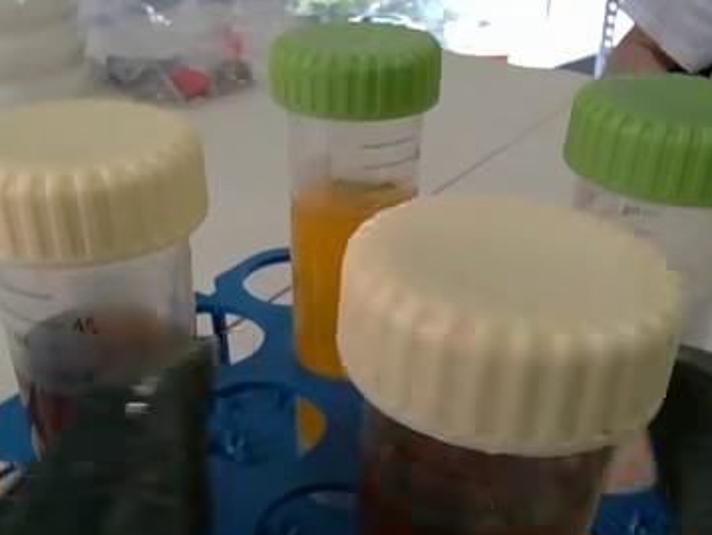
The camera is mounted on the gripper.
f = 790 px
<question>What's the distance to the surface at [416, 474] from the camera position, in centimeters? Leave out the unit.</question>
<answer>7.9</answer>
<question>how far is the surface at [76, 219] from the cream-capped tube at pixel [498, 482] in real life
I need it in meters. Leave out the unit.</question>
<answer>0.061</answer>
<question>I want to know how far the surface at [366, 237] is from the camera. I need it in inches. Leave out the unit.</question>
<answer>3.2</answer>
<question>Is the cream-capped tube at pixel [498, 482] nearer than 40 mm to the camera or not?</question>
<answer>no</answer>
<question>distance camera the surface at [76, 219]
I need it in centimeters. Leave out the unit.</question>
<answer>9.8</answer>
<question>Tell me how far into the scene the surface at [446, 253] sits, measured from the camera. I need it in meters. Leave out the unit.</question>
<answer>0.078</answer>
